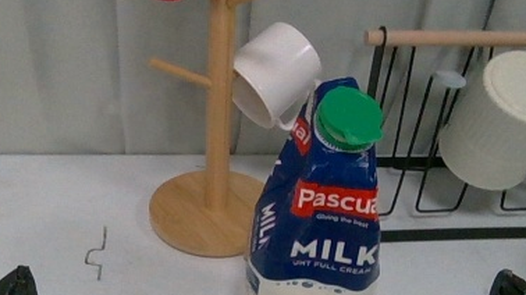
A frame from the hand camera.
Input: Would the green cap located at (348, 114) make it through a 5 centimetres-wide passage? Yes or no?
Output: Yes
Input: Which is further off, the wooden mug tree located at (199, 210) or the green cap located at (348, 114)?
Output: wooden mug tree
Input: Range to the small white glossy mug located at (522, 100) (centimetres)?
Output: 41.9
